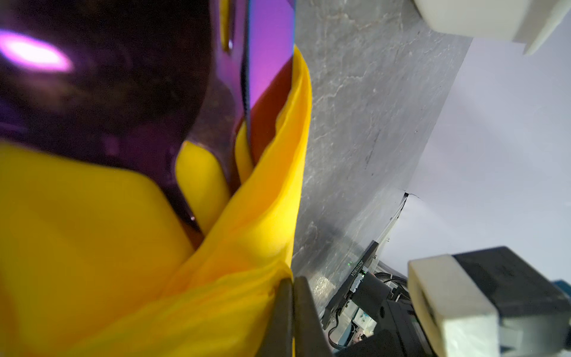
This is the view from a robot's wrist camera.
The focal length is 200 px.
<question>What's the spatial distance between the purple blade at column 268, row 46 and the dark spoon bowl at column 108, row 77?</question>
<answer>4.1 cm</answer>
<question>If I'm looking through this camera, how far away is the dark spoon bowl at column 108, row 77?</question>
<answer>About 4.0 cm from the camera.</answer>
<question>Find the distance between the spot at pixel column 269, row 50 and the spot at pixel column 340, row 100.</question>
<answer>5.7 cm</answer>
